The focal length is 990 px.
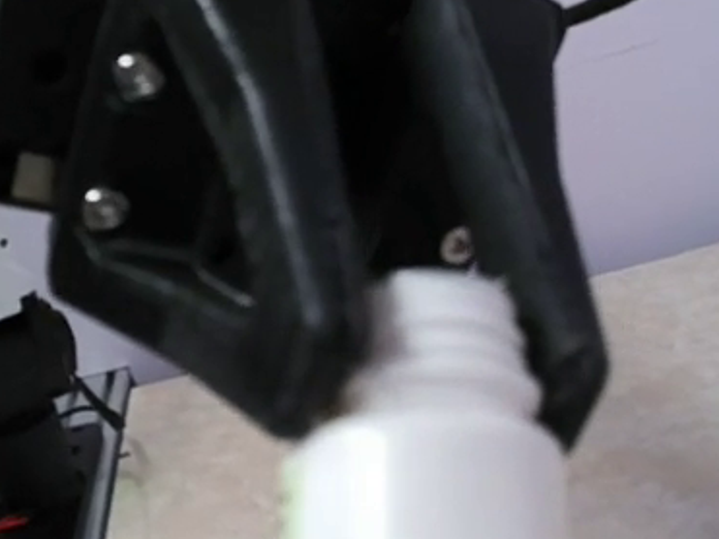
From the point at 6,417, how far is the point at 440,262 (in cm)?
48.3

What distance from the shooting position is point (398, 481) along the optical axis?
85mm

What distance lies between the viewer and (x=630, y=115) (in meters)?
0.85

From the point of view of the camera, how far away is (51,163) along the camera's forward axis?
0.544ft

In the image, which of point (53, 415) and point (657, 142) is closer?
point (53, 415)

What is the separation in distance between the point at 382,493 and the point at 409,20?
0.09 meters

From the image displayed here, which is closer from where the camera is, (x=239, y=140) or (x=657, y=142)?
(x=239, y=140)

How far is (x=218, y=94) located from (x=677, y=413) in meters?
0.53

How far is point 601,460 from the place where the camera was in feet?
1.84

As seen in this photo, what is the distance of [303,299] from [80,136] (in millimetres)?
68

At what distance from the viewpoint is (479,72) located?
13.2cm

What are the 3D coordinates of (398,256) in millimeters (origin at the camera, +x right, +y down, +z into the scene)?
(6, -2, 158)

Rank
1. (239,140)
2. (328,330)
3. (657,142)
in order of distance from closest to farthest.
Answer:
(328,330), (239,140), (657,142)

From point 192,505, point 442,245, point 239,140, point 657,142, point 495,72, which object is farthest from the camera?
point 657,142

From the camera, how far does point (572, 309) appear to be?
105 mm

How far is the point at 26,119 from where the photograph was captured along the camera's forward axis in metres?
0.16

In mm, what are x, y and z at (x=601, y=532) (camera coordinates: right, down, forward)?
(124, 135, 495)

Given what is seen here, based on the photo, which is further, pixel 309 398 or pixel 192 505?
pixel 192 505

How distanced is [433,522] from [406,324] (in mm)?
20

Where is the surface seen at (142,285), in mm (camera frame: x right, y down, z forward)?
(-29, 2, 132)

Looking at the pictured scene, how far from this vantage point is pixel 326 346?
0.09 meters

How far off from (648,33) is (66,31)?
764mm

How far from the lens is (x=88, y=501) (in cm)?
61.8
